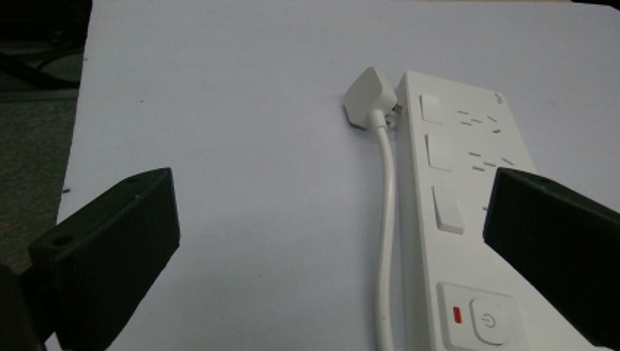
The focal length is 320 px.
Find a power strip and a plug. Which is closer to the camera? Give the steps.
Power strip: at (477, 309), depth ≈ 13.9 cm
Plug: at (370, 95), depth ≈ 22.6 cm
Depths: 13.9 < 22.6
Answer: power strip
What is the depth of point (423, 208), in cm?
17.3
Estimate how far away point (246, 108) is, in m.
0.237
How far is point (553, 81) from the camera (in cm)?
34.5
